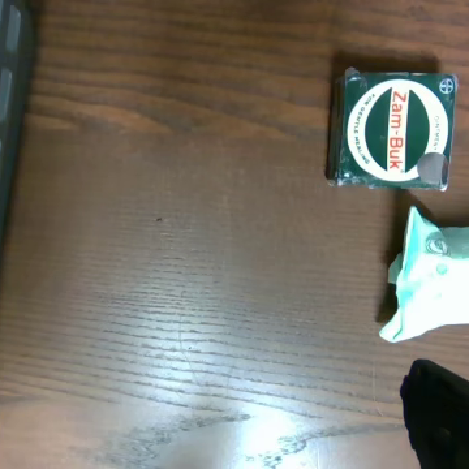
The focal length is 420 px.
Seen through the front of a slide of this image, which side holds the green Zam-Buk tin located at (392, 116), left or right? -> right
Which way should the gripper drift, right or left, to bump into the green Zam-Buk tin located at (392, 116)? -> right
